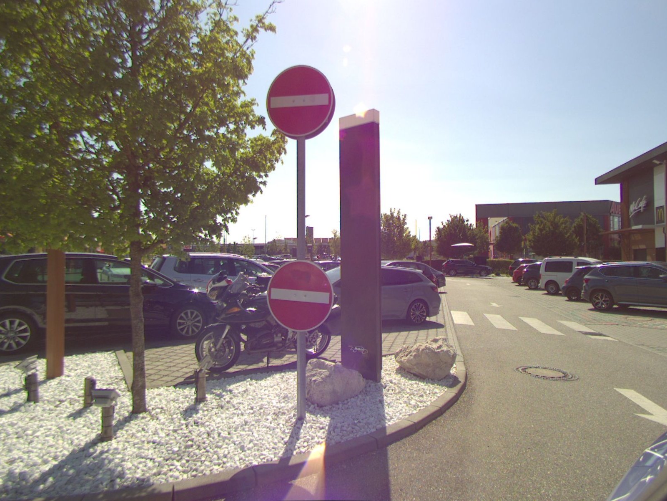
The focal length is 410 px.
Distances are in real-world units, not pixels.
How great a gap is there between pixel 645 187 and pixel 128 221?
4307 centimetres

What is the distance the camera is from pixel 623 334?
384 inches

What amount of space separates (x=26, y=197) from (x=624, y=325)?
1246 cm

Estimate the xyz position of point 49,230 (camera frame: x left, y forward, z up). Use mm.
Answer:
(2215, 3190, 148)

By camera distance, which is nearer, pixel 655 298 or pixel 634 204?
pixel 655 298

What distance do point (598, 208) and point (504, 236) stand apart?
20380 mm

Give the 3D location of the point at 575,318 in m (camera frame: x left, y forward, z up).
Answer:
(-7.10, 12.31, -1.93)

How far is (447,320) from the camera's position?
11.1 meters

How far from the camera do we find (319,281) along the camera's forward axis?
3537 mm

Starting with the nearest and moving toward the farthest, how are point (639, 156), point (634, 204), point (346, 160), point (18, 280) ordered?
point (346, 160) < point (18, 280) < point (639, 156) < point (634, 204)

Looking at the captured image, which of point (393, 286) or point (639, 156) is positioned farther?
point (639, 156)

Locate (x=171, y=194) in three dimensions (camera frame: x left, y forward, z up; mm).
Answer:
(1291, 3273, 432)

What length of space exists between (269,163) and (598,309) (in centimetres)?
1437

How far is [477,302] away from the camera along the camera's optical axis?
16.3 meters

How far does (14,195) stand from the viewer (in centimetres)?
303

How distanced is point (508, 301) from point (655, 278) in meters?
4.87

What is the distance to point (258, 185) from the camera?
3.87 m

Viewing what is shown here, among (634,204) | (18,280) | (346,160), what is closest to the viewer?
(346,160)

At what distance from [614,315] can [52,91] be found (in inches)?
597

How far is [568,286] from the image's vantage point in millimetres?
17952

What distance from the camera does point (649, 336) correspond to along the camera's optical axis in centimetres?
929

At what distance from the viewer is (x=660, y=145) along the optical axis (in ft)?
97.2

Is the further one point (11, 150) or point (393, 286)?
point (393, 286)
